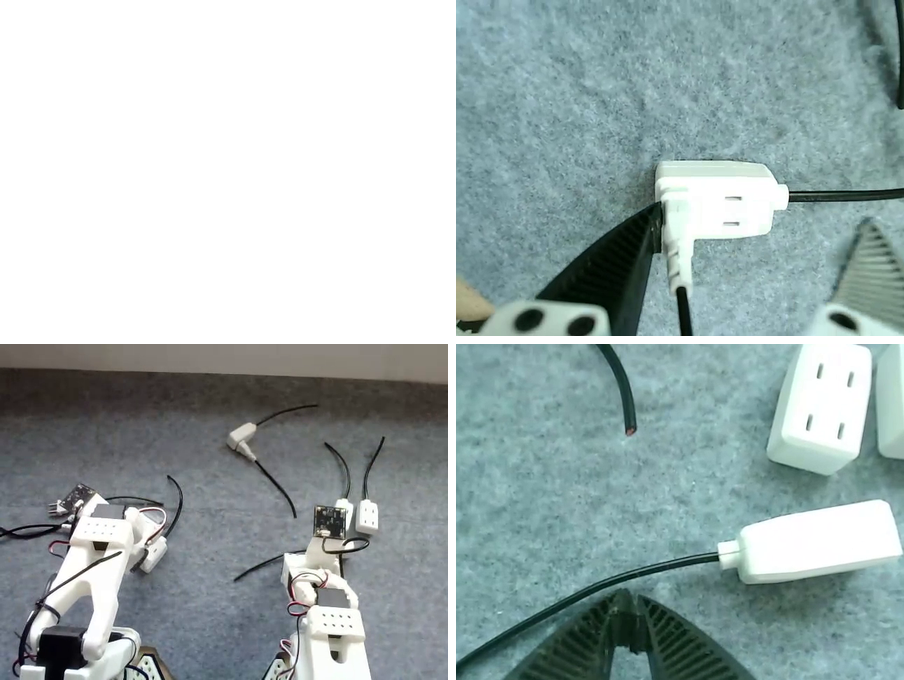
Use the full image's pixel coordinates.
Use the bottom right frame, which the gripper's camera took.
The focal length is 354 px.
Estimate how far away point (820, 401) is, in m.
0.132
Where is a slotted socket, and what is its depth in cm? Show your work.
Pixel: (821, 404)
Edge pixels: (779, 395), (865, 415)
Size in the image = √((865 - 779)² + (415 - 395)²) = 88 px
Real size ≈ 3.2 cm
Depth = focal length · real size / size in the image = 354 · 3.2 / 88 = 12.9 cm
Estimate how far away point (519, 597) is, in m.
0.140
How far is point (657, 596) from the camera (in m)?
0.139
